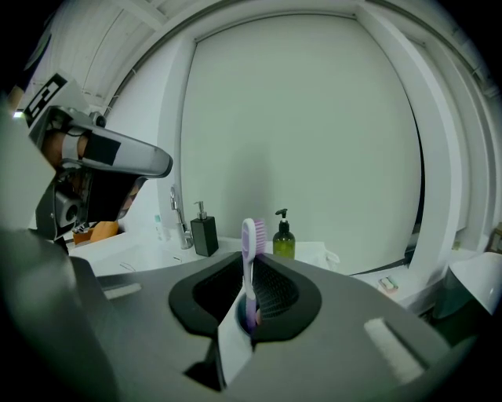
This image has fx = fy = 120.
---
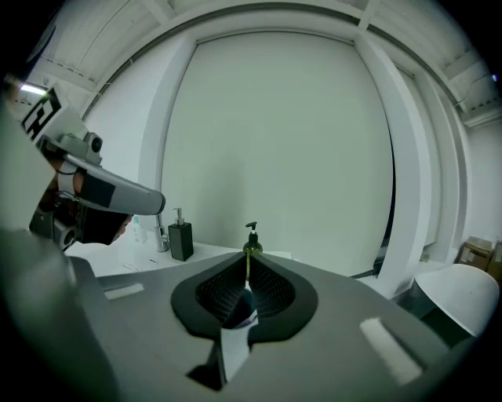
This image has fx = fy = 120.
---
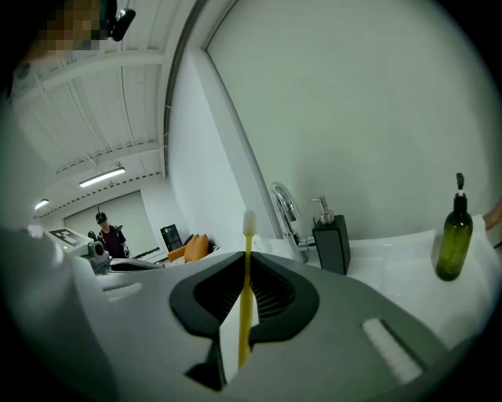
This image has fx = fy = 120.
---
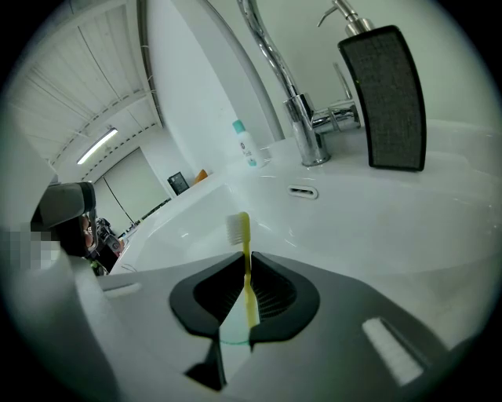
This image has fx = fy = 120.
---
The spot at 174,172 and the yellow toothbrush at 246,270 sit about 4.084 m from each other.
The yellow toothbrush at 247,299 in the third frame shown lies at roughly 0.096 m from the camera.
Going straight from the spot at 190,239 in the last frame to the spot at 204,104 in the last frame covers 0.614 m.
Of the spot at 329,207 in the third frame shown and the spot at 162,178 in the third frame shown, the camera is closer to the spot at 329,207 in the third frame shown.
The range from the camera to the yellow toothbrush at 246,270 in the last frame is 0.099 m.
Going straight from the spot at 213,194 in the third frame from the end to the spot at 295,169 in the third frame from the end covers 0.448 m.
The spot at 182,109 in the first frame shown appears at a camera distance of 0.653 m.
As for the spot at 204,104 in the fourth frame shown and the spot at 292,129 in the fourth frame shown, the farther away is the spot at 204,104 in the fourth frame shown.
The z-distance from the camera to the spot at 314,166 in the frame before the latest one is 0.433 m.
